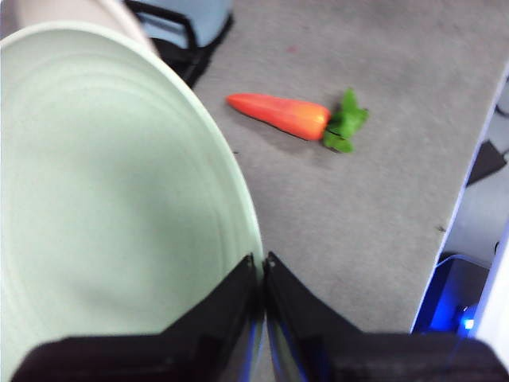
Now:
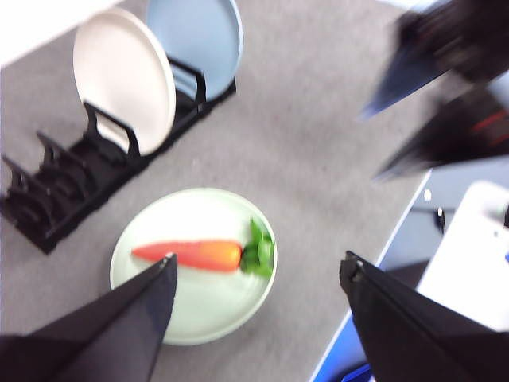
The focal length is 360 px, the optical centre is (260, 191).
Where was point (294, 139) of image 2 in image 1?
[321, 74]
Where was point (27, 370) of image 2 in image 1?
on the gripper
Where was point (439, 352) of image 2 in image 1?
on the gripper
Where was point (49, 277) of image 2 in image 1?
hidden
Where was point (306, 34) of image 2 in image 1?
out of view
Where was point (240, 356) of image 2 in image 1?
hidden
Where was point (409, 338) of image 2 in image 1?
on the gripper
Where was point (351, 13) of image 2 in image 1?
out of view
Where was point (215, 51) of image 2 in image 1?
out of view
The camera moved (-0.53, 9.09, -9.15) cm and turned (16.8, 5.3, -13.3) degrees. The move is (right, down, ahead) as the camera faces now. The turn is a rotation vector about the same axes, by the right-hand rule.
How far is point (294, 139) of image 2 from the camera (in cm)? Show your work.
In image 1: (321, 74)
Lens distortion: small
With the camera's turn undone = (321, 74) rotated by (-16.8, -5.3, 13.3) degrees = (297, 196)
Shift in y = 196 - 139 = 57 px
Pixels from centre = 196 - 191 = 5 px
Depth = (focal length * move down - pixels from centre * move ahead) / shift = (360 * 9.09 - 5 * (-9.15)) / 57 = (3272.4 - (-45.75)) / 57 = 3318.15 / 57 = 58.2 cm
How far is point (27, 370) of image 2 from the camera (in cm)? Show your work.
In image 1: it moves with the camera, so can't triangulate
Depth ≈ 5.9 cm
